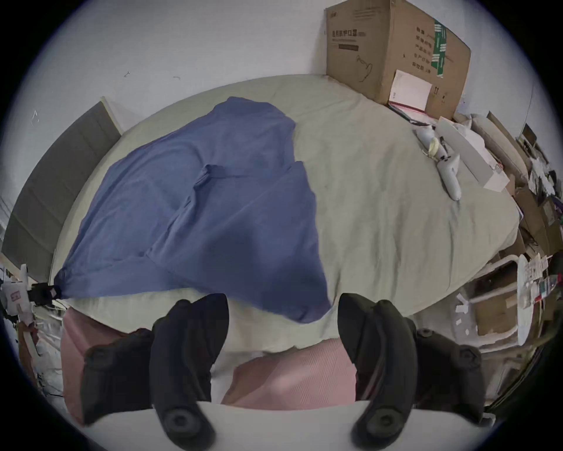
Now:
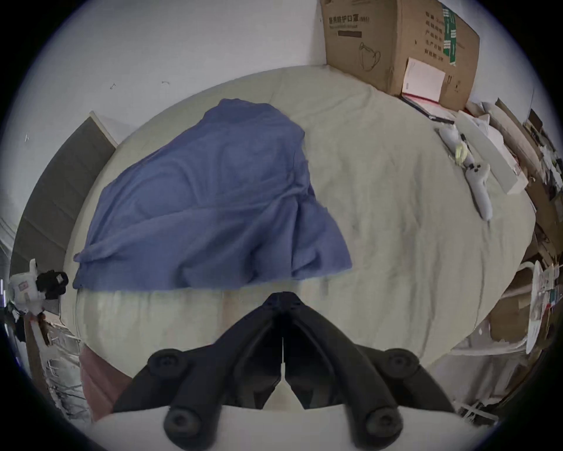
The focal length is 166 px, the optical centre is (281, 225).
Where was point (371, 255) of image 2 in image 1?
[340, 205]
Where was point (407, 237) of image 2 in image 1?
[372, 197]
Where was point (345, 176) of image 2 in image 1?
[324, 154]
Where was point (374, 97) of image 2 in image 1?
[361, 103]
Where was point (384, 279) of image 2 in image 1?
[351, 222]
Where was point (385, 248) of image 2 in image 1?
[352, 202]
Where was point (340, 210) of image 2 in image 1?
[317, 175]
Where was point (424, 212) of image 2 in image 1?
[390, 183]
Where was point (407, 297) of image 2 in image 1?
[372, 239]
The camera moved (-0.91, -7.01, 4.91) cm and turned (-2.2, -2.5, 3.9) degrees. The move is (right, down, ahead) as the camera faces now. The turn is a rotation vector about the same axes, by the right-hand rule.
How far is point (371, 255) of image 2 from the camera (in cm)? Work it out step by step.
Same point in image 1: (340, 205)
Lens distortion: too large to triangulate
Estimated depth ≈ 15.4 cm
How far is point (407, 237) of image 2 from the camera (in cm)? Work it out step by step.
Same point in image 1: (372, 197)
Lens distortion: too large to triangulate
Estimated depth ≈ 15.5 cm
